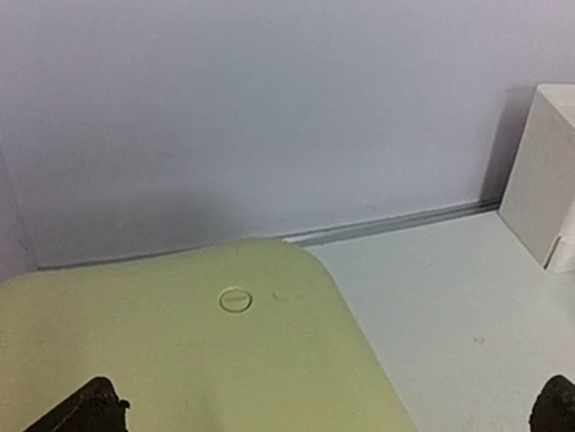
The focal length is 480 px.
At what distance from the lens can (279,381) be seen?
342 millimetres

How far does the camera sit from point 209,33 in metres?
0.573

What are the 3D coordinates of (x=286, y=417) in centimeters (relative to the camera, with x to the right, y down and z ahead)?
(-0.3, 14.0, 31.8)

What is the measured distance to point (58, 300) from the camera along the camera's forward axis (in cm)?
38.3

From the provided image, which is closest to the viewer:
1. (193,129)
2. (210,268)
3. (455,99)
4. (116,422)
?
(116,422)

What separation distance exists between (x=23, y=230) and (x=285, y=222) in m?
0.429

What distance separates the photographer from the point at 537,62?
775mm

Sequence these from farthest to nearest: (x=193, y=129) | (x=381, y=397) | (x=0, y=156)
(x=193, y=129) > (x=0, y=156) > (x=381, y=397)

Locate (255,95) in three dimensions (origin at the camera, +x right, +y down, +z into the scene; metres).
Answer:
(-0.045, -0.166, 0.653)

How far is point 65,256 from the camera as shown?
0.735 meters

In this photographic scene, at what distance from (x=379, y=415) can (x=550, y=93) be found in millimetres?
665

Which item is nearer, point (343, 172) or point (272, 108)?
point (272, 108)

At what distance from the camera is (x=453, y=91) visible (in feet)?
2.484

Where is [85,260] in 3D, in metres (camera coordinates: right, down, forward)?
(-0.335, 0.078, 0.754)

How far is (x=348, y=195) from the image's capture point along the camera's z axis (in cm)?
83.2

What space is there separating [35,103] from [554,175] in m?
0.791

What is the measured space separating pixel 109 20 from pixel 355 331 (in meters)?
0.444

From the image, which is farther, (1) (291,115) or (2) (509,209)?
(2) (509,209)

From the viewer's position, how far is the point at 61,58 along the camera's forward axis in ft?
1.734

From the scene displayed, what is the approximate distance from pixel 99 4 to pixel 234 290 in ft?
1.204

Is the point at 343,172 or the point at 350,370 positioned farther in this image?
the point at 343,172

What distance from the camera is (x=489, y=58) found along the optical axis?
0.735 meters

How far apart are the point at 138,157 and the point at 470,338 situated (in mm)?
543
